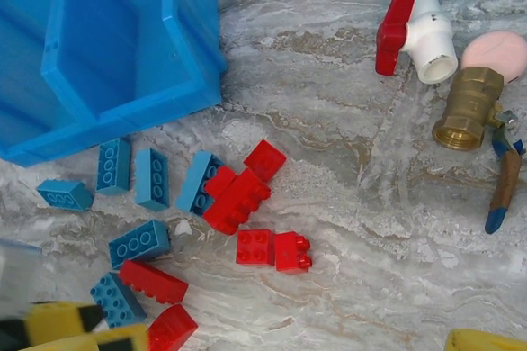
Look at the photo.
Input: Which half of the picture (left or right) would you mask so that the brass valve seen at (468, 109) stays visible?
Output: Left
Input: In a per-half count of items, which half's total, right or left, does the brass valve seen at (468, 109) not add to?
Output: Left
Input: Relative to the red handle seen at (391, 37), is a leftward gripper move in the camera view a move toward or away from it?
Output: Away from
